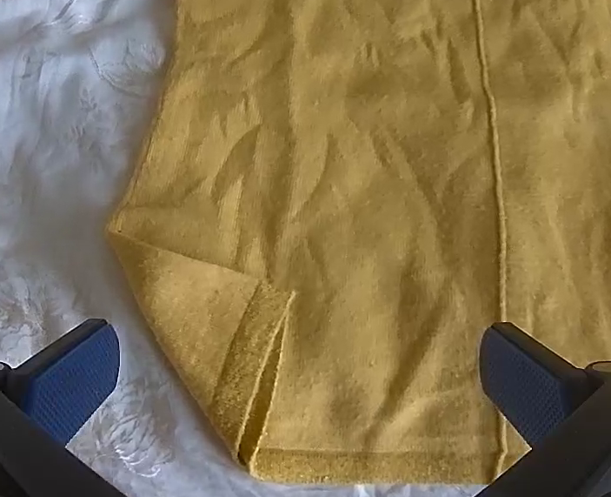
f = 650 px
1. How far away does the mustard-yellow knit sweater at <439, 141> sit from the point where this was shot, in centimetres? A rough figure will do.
about 34 centimetres
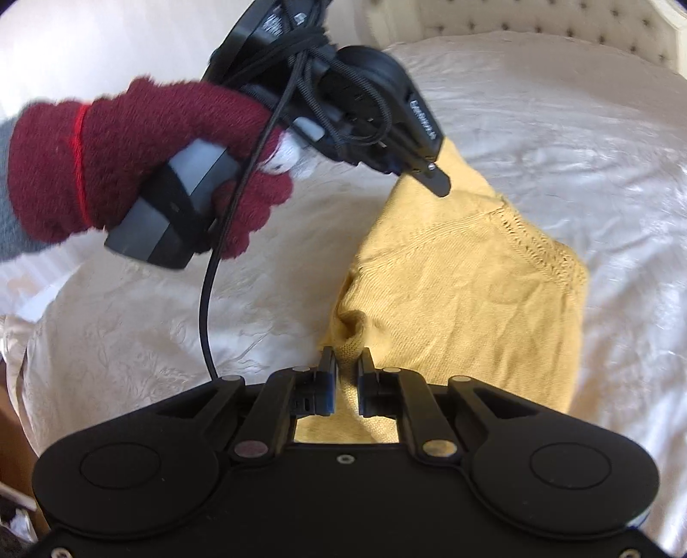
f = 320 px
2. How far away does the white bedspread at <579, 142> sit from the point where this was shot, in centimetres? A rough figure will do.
about 41 centimetres
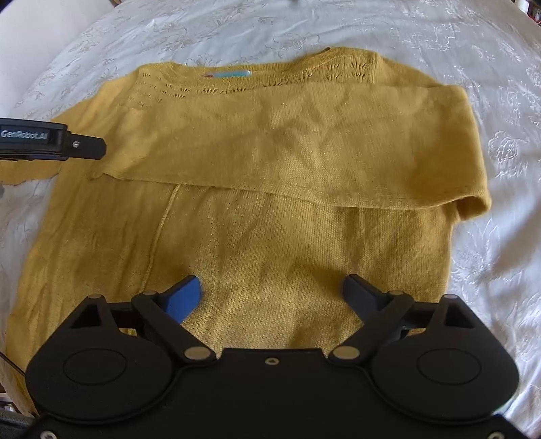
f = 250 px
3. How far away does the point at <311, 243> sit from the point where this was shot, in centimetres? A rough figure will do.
about 14 centimetres
